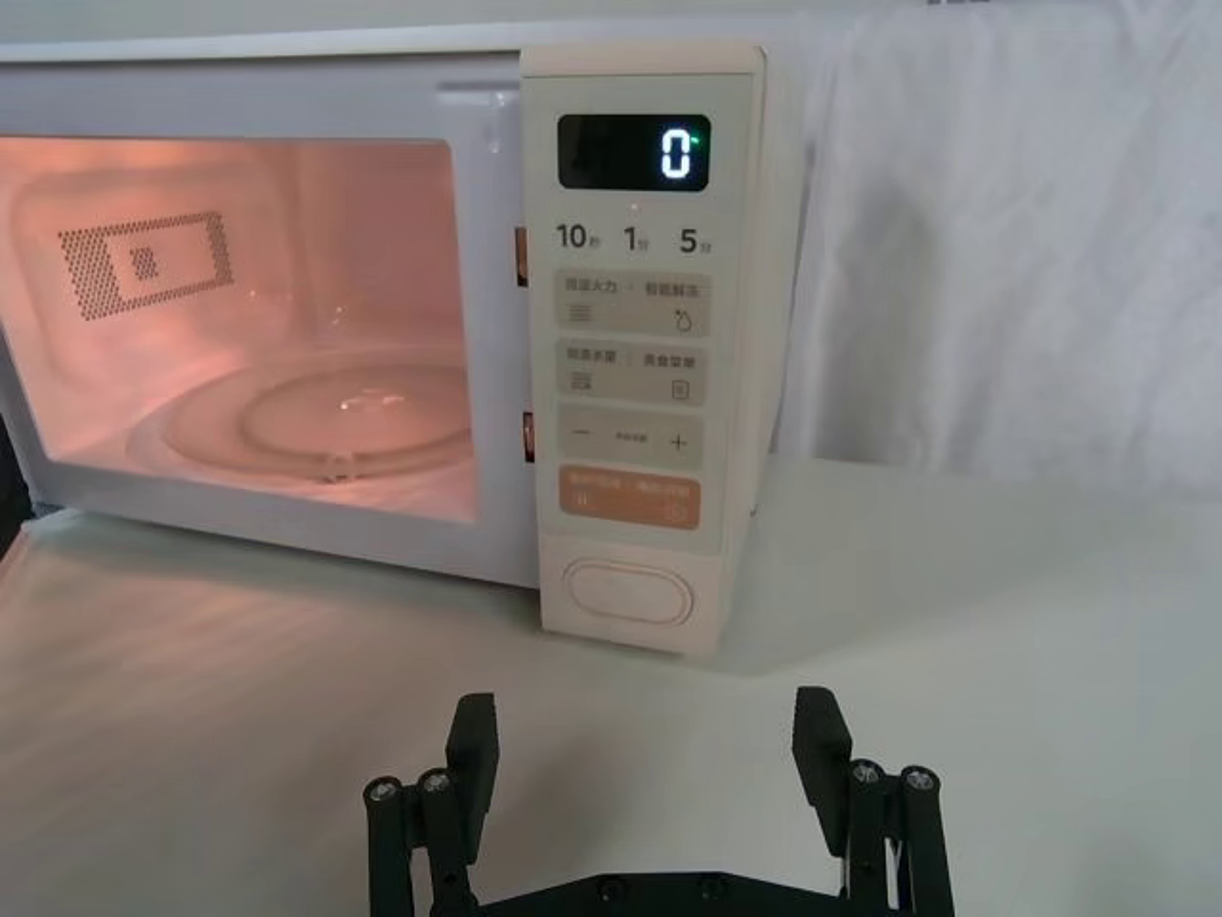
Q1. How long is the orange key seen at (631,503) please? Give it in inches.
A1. 2.3 inches.

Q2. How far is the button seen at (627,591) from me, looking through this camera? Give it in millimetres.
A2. 326 millimetres.

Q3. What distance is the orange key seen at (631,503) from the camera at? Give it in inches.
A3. 12.1 inches.

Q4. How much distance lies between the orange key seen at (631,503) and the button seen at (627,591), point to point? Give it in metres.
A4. 0.043 metres.

